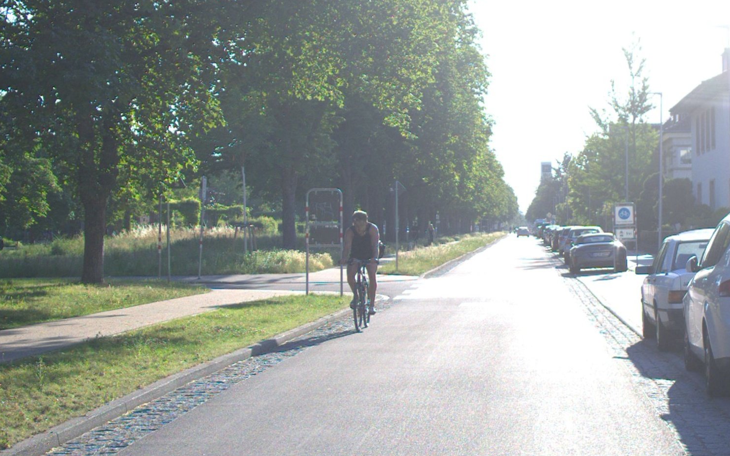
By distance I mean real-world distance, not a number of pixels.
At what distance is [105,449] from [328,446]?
1.60 metres

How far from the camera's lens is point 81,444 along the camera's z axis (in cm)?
1167

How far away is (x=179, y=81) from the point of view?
3171cm

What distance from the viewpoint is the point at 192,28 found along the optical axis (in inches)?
1212

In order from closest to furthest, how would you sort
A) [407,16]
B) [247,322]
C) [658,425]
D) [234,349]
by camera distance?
[658,425], [234,349], [247,322], [407,16]

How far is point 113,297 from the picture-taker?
29384 millimetres

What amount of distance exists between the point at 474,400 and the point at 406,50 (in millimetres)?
20914

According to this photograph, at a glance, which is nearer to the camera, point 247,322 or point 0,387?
point 0,387

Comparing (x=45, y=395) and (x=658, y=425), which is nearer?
(x=658, y=425)

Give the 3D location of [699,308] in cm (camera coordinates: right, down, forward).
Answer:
(331, 80, 1654)

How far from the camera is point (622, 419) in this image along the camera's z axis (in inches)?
494

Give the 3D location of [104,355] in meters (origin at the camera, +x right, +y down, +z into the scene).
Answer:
(-2.74, 1.34, 17.74)

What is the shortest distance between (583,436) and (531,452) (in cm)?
89

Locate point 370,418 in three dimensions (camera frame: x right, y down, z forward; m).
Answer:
(0.04, 1.43, 12.62)

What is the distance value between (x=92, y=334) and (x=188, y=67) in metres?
15.5

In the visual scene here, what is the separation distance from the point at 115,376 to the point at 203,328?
22.8 feet

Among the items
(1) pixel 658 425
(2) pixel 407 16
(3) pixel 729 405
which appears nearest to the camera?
(1) pixel 658 425

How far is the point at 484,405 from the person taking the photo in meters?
13.3

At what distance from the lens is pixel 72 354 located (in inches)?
700

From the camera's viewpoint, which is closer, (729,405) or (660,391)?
(729,405)

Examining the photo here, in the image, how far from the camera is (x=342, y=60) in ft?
105

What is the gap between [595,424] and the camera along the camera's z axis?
1213 cm

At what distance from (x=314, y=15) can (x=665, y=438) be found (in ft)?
72.9
